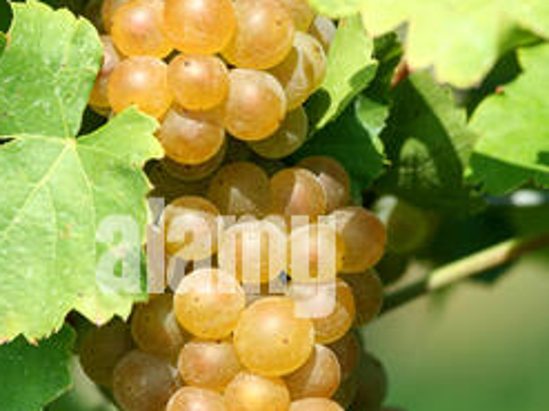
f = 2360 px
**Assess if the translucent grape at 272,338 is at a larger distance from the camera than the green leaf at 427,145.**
No.

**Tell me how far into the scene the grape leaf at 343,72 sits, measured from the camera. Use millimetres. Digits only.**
461

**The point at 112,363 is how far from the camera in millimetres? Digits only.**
477

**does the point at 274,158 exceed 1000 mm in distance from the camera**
No.

